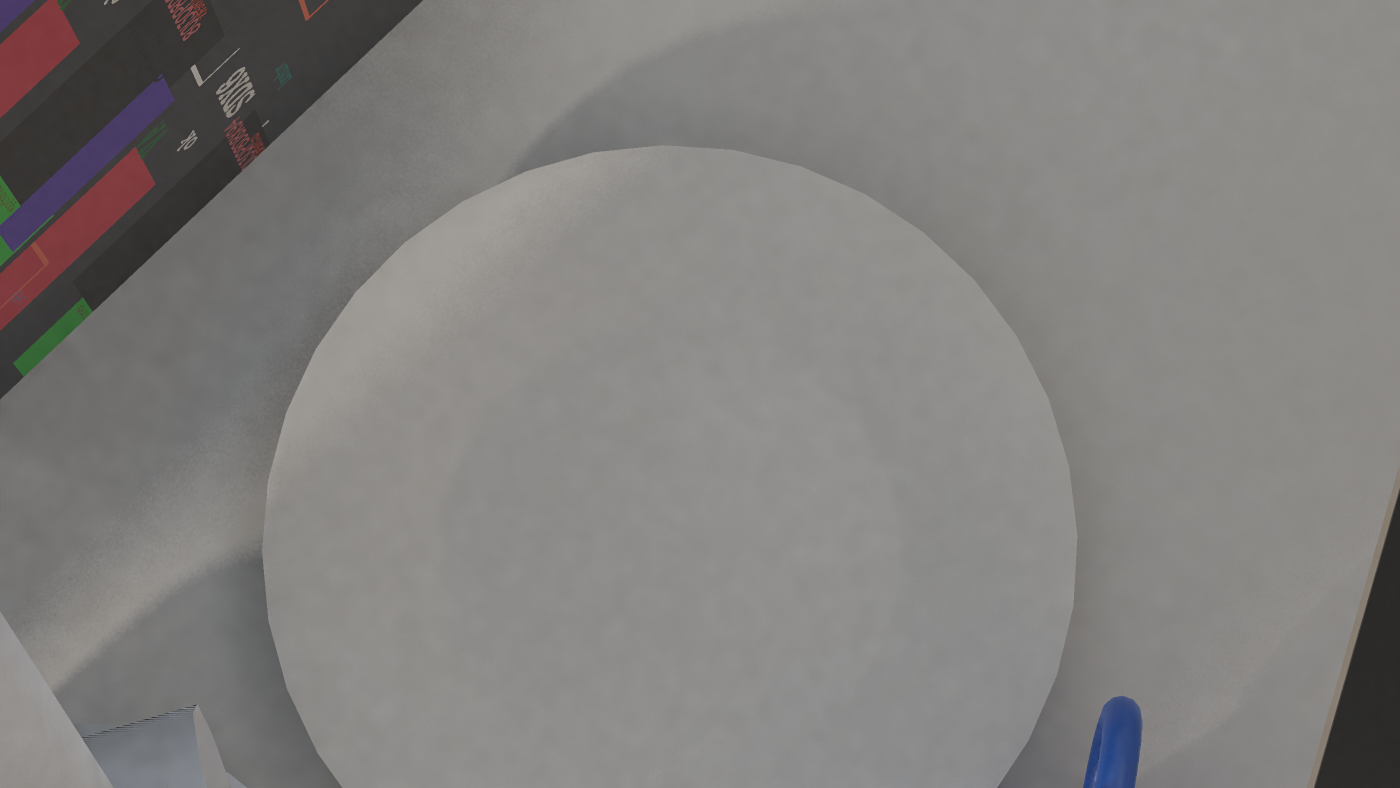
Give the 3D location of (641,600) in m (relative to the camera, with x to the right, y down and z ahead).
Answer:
(-0.016, 0.055, 1.279)

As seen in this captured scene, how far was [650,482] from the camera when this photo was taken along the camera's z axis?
4.214 ft

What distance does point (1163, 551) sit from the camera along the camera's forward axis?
1285 millimetres

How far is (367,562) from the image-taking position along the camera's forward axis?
1.274 meters

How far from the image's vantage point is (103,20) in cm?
109.7

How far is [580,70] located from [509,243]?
5.7 centimetres

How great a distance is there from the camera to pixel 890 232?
1280 mm

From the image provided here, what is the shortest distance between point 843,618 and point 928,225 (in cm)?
11.0

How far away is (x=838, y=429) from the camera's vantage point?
1.287 meters

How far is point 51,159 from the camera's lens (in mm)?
1152

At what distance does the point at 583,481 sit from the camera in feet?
4.215

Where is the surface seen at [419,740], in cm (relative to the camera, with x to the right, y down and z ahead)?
(-7.4, 9.1, 126.4)

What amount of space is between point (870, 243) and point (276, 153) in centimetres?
16.4

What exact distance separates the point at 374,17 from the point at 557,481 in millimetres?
134

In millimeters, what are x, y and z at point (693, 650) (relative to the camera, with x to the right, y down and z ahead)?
(-2, 68, 1277)

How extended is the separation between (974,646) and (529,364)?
142 millimetres

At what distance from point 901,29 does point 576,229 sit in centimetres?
10.7

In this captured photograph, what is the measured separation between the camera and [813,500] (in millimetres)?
1284
